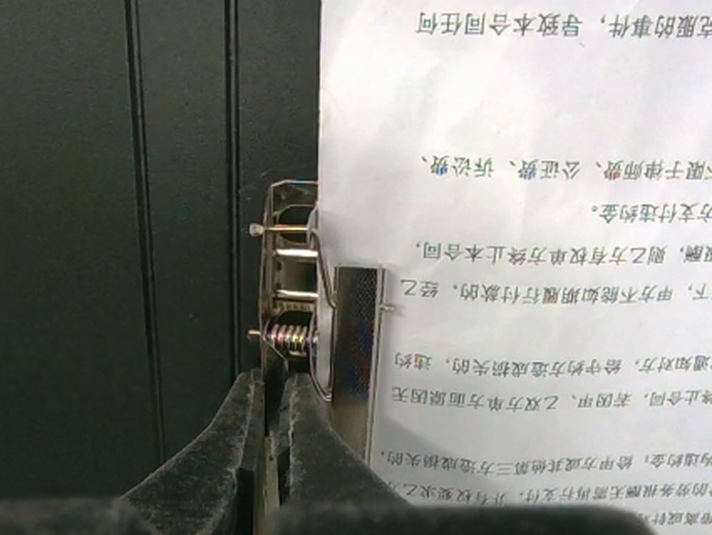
(1) Looking at this photo, what's the depth of the files at (572, 146)?
1) 0.23 meters 2) 0.09 meters 3) 0.14 meters
Solution: 3
(2) Point (171, 478) is how far from the camera?
1) 0.03 meters 2) 0.08 meters 3) 0.02 meters 4) 0.05 meters
Solution: 2
(3) Point (444, 425) — depth?
1) 0.16 meters 2) 0.09 meters 3) 0.30 meters 4) 0.54 meters
Solution: 1
(4) Depth-wise, point (223, 324) or point (490, 171): which comes first?
1) point (490, 171) 2) point (223, 324)
Solution: 1
(5) Estimate the real-world distance between point (71, 32) and the files at (572, 146).
1) 0.06 meters 2) 0.03 meters 3) 0.24 meters 4) 0.11 meters
Solution: 4
(6) If I'm looking through this camera, how far away is point (665, 425)?
1) 0.38 meters 2) 0.25 meters 3) 0.11 meters 4) 0.16 meters
Solution: 4
(7) How far away does point (71, 32) sit from the point where this was shot?
1) 0.65 meters 2) 1.37 meters 3) 0.31 meters 4) 0.15 meters
Solution: 4
